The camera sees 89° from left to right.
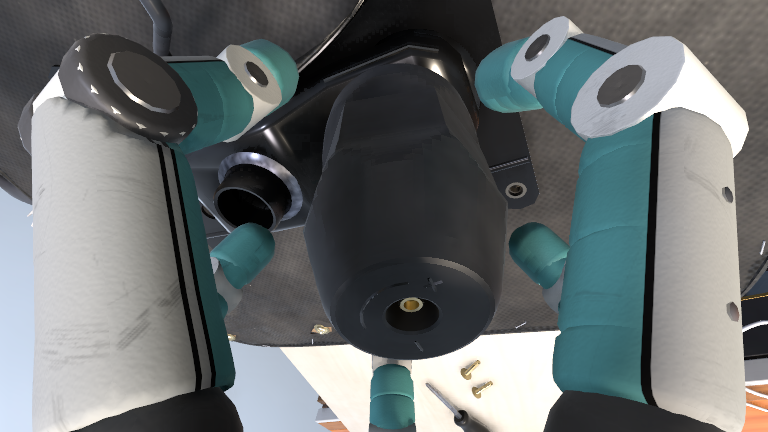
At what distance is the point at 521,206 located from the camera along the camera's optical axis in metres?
0.247

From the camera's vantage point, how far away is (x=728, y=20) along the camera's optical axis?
164mm

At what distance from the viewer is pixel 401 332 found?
0.353ft

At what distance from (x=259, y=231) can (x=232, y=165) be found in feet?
0.208

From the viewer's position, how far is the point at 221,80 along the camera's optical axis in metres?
0.076

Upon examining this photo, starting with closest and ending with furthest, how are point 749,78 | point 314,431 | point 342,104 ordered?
1. point 342,104
2. point 749,78
3. point 314,431

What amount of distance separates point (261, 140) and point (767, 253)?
0.997 ft

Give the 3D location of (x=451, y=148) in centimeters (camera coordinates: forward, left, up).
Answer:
(11.0, -1.9, 1.9)

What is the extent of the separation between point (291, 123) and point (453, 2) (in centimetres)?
9.2

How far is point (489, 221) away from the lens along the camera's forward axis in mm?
103

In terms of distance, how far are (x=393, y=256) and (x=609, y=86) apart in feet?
0.175

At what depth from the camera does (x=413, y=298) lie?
4.10 inches

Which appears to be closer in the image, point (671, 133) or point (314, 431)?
point (671, 133)

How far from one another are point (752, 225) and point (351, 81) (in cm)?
24.6

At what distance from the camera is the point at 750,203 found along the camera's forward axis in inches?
8.59

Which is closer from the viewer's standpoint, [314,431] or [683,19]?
[683,19]

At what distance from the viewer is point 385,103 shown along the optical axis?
141 millimetres

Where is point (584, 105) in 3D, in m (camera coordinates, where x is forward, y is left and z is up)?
(0.065, -0.033, 0.018)

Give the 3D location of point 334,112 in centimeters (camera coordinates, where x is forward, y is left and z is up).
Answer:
(15.9, 2.0, 4.2)

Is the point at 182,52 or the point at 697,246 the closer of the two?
the point at 697,246

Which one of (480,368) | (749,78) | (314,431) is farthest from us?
(314,431)

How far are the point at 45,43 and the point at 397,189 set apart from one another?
268mm

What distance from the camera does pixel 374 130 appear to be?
125 mm
